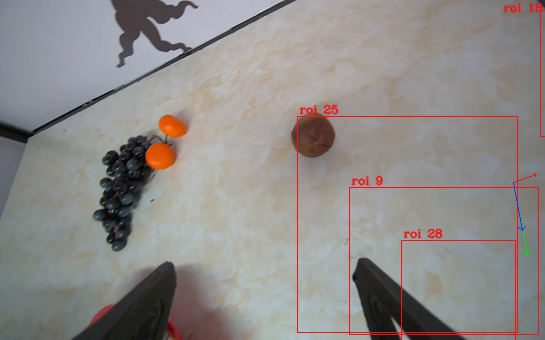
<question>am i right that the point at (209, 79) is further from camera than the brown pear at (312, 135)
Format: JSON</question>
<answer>{"result": true}</answer>
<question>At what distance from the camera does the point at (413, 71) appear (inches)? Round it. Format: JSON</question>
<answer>{"result_in": 10}</answer>
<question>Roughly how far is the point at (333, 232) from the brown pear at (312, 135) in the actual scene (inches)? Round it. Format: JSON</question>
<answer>{"result_in": 4}</answer>
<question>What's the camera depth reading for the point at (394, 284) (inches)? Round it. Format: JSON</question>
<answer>{"result_in": 3}</answer>
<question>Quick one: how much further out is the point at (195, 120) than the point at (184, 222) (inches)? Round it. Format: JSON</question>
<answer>{"result_in": 2}</answer>
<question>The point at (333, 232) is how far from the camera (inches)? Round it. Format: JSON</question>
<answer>{"result_in": 9}</answer>
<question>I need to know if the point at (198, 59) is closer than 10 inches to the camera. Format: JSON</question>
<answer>{"result": false}</answer>
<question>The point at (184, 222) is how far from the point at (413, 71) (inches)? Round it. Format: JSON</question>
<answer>{"result_in": 15}</answer>
